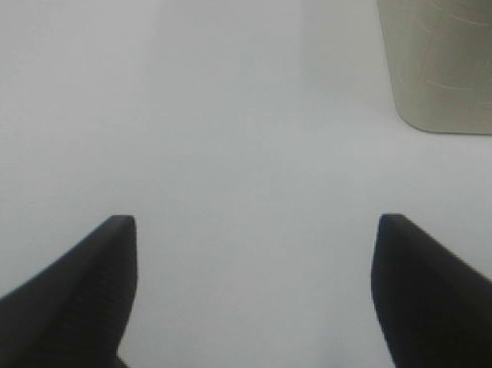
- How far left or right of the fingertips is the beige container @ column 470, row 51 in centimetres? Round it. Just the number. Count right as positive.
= +16
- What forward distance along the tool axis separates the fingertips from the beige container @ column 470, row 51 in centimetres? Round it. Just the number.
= 24
